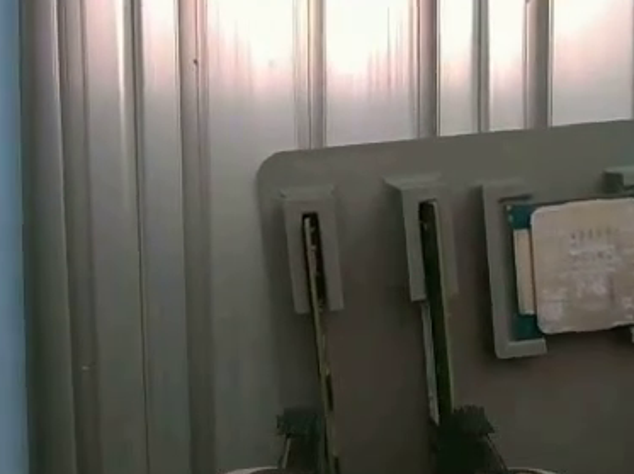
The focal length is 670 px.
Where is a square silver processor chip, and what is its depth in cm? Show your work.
Position in the image: (595, 247)
Endpoints: (590, 201), (599, 328)
Size in the image = sqrt((599 - 590)^2 + (328 - 201)^2) = 127 px
True size ≈ 4.2 cm
Distance = focal length * true size / size in the image = 670 * 4.2 / 127 = 22.2 cm
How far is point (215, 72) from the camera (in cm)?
22.7
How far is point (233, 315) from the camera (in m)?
0.23
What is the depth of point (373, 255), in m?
0.23
